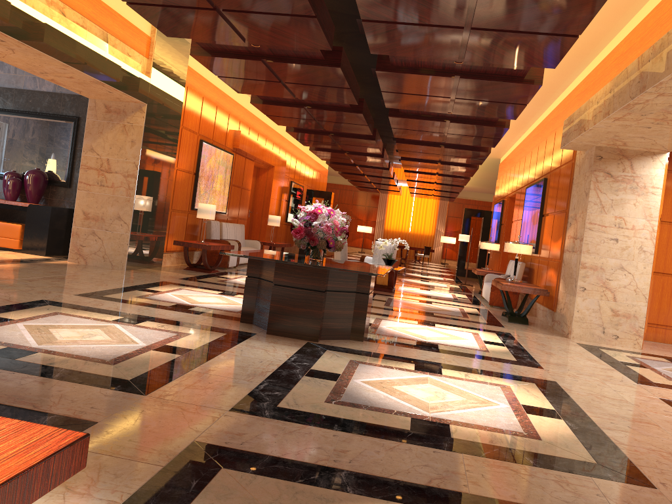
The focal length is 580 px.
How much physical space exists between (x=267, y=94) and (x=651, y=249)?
6.49 metres

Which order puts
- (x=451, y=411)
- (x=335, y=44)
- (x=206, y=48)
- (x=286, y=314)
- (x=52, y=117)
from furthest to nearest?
(x=52, y=117), (x=335, y=44), (x=206, y=48), (x=286, y=314), (x=451, y=411)

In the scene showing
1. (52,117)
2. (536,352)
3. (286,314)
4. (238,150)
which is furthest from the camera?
(238,150)

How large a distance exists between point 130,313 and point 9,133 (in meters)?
7.09

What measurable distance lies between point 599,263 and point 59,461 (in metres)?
8.06

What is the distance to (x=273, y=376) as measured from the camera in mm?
4168

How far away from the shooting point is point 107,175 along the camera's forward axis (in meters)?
9.57

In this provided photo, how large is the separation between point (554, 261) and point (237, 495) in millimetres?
8342

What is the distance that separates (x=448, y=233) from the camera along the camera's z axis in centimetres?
3261

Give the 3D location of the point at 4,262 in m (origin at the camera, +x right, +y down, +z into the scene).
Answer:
(-4.84, 0.50, 8.50)

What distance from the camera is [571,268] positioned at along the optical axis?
28.2 ft

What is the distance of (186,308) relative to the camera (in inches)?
260

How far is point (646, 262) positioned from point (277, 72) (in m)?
5.86

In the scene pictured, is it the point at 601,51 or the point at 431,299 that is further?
the point at 431,299

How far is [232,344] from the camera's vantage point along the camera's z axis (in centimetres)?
502

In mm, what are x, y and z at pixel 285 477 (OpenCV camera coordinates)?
(-222, 1085, 2537)

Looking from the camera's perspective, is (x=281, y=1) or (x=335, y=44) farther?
(x=335, y=44)

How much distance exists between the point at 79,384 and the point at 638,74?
5522 mm

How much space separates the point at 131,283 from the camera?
808 centimetres

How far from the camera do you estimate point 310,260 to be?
618 cm

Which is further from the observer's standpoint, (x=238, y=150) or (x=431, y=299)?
(x=238, y=150)

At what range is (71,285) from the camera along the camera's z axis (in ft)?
23.5

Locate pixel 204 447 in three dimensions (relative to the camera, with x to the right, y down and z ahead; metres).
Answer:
(-0.62, 1.03, 2.74)
